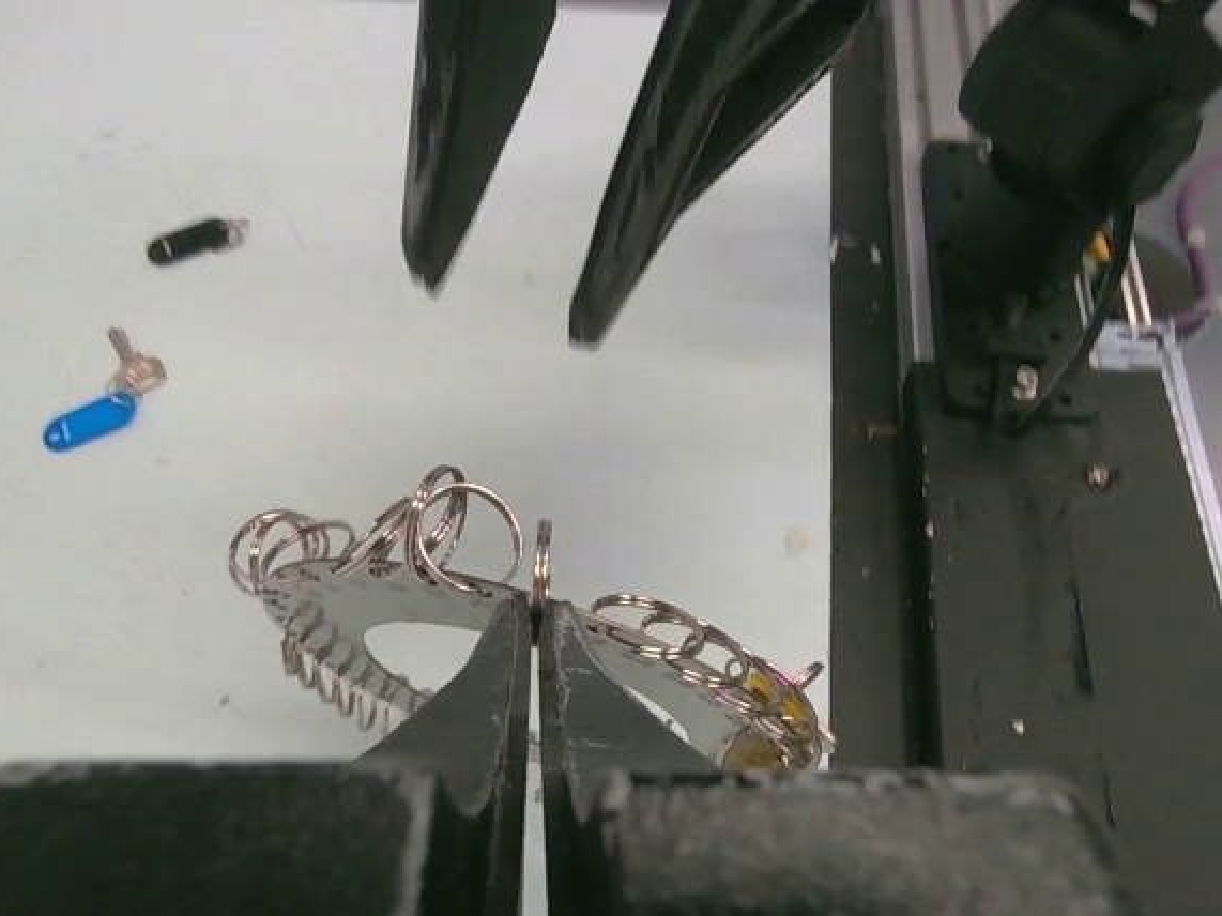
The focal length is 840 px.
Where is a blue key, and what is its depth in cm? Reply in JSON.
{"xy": [105, 416], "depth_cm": 41.8}
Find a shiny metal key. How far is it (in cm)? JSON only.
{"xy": [140, 373], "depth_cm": 43.4}
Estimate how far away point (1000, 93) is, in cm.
34.5
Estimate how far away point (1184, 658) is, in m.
0.34
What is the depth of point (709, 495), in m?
0.39
